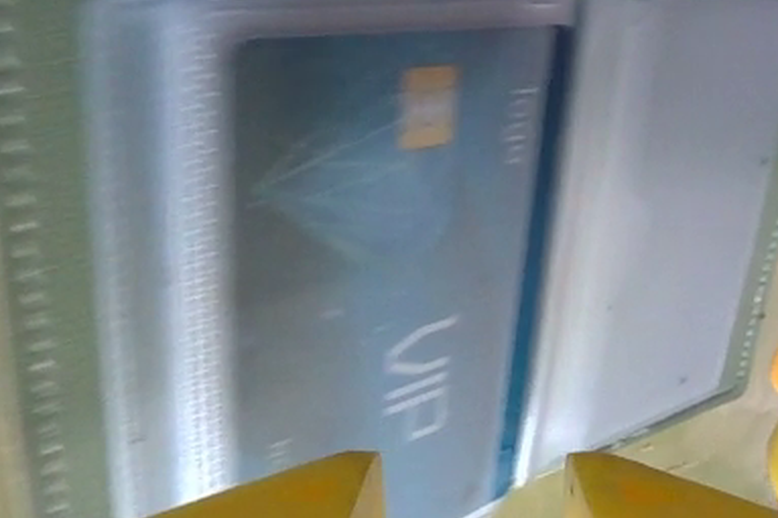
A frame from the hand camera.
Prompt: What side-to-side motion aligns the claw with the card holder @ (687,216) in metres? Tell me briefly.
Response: About 0.042 metres right.

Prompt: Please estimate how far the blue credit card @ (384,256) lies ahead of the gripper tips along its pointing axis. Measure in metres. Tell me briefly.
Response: About 0.022 metres along the axis.

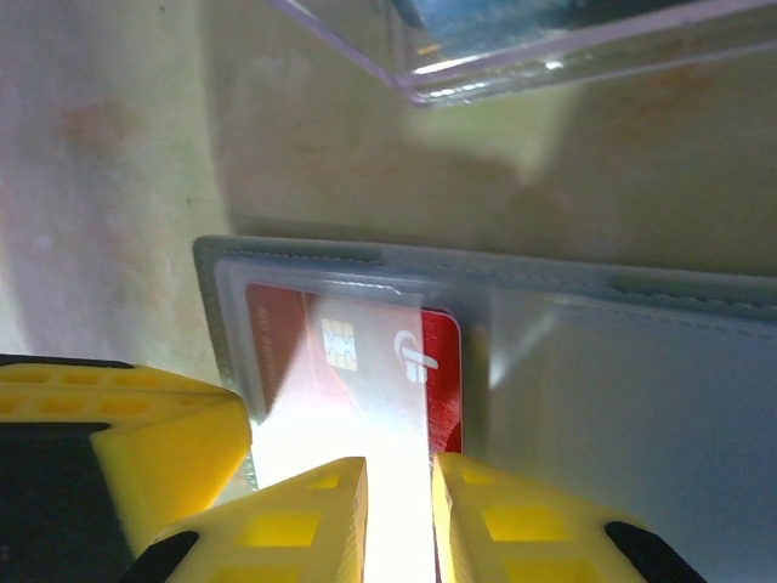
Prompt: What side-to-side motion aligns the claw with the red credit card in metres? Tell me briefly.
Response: About 0.011 metres left.

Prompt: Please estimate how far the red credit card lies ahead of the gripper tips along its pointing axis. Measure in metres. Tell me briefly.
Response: About 0.016 metres along the axis.

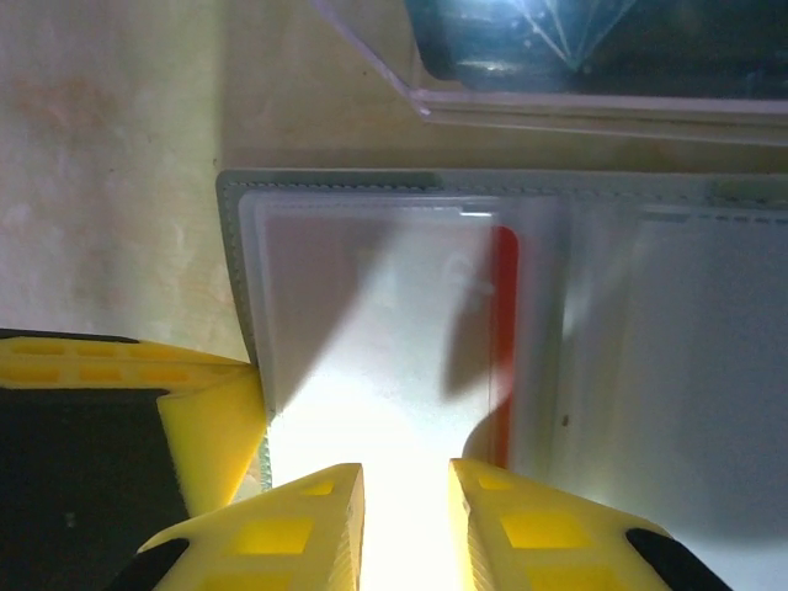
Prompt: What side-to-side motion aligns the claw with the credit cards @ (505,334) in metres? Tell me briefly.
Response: About 0.016 metres right.

